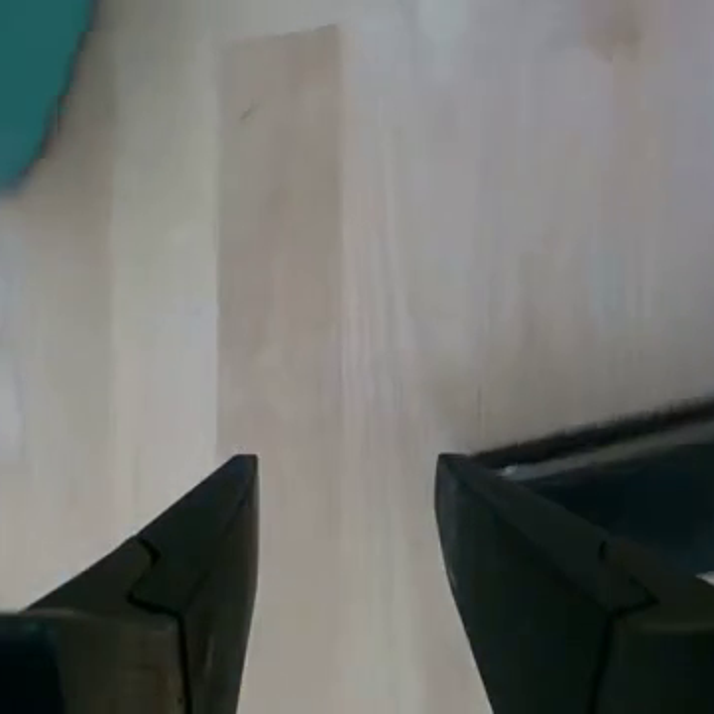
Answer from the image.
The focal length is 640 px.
Fingertips to the stapler at 697,467: how far?
Options: 3 centimeters | 15 centimeters | 5 centimeters | 9 centimeters
=> 9 centimeters
